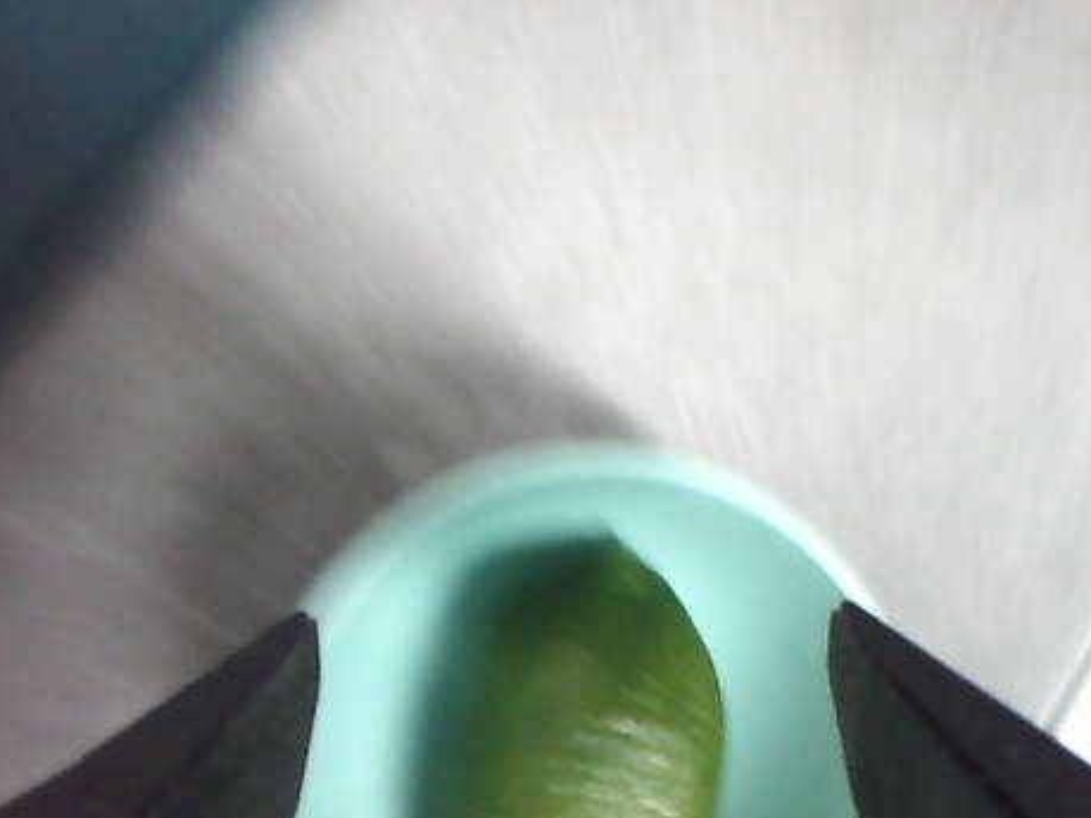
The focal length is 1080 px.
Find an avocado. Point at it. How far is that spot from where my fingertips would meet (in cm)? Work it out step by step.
Where the fingertips would meet: at (587, 638), depth ≈ 12.3 cm
Avocado: at (585, 781), depth ≈ 18.5 cm
Ahead = object depth - fingertip depth = 18.5 - 12.3 = 6.2 cm
Right of the fingertips ≈ 0.0 cm
Down from the fingertips ≈ 3.9 cm
Distance = sqrt(ahead^2 + right^2 + down^2) = sqrt(6.2^2 + 0.0^2 + 3.9^2) = 7.3 cm
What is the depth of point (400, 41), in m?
0.251
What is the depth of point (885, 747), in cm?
10.3
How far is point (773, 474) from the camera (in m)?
0.256
